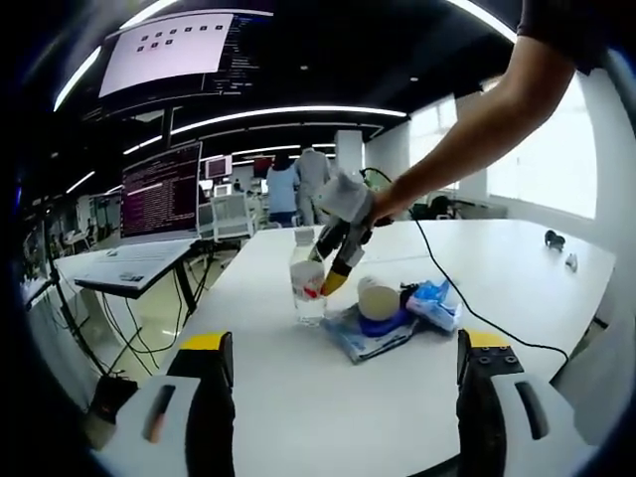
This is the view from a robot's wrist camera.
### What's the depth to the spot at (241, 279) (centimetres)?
55.6

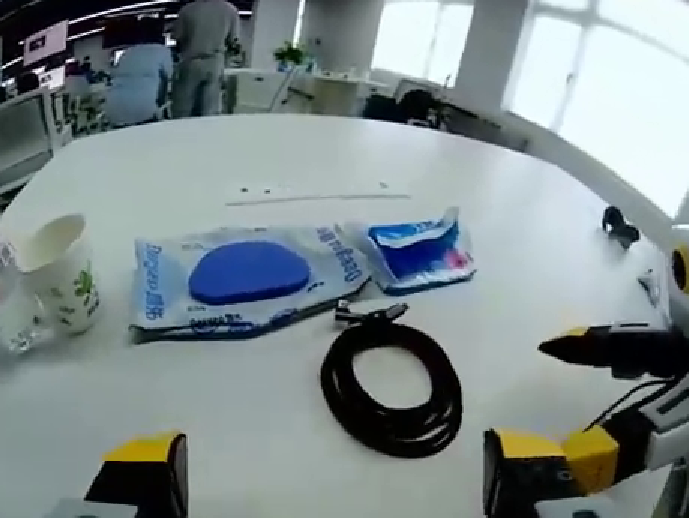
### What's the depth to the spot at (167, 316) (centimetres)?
22.2

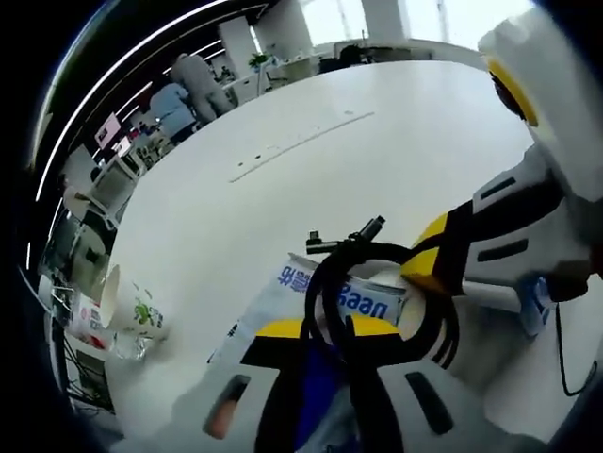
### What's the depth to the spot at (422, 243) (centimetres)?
12.7

